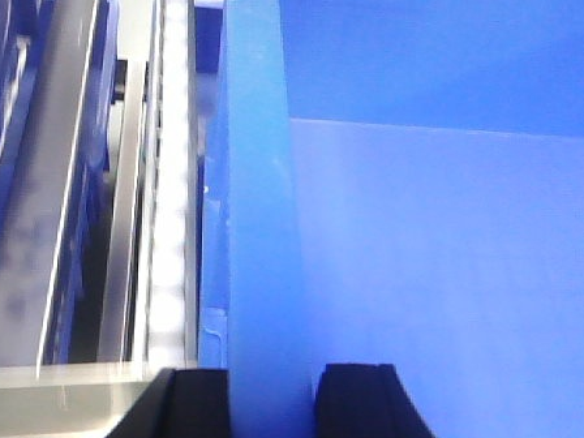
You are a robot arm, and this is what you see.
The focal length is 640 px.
What distance separates point (522, 217) from the camera? No need to be exact. -> 36 centimeters
Compute the depth of the brushed steel rail located at (59, 198) in camera coordinates. No need to be exact. -> 42 centimeters
Is point (482, 68) nearer to the camera than point (167, 436), or the other way round? -> point (167, 436)
Judging by depth only, is point (149, 192) nearer to the viewer than point (317, 320)? -> no
From the camera, how far is the blue bin located at (490, 327)? No need to be exact. -> 32 centimeters
What is the depth value of point (318, 17)? No need to be exact. -> 32 centimeters
Point (379, 318) — depth? No need to be exact. -> 31 centimeters
